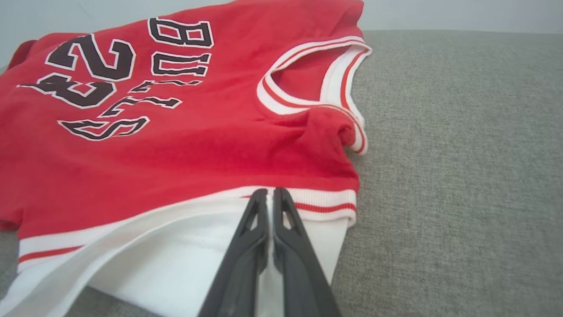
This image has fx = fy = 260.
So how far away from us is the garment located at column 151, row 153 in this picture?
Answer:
15.9 centimetres, roughly.
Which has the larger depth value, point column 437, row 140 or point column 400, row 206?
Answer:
Point column 437, row 140 is the farther one.
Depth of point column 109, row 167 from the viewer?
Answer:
It's 15.7 centimetres away.
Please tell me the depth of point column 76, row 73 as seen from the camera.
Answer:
Approximately 24.6 centimetres.
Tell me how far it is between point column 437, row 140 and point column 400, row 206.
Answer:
Somewhere around 5.2 centimetres.
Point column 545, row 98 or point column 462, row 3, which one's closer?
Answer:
The closer one is point column 545, row 98.
